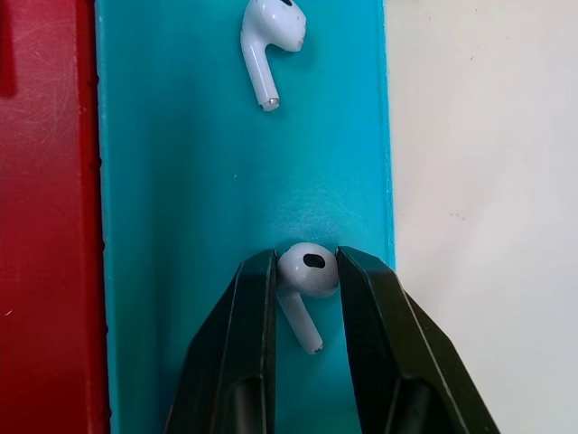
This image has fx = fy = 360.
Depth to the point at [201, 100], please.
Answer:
approximately 9.9 centimetres
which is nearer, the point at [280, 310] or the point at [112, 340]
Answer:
the point at [112, 340]
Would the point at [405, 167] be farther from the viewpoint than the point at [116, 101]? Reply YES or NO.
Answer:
YES
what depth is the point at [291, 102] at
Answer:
approximately 10.5 centimetres
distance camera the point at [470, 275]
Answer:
approximately 12.0 centimetres
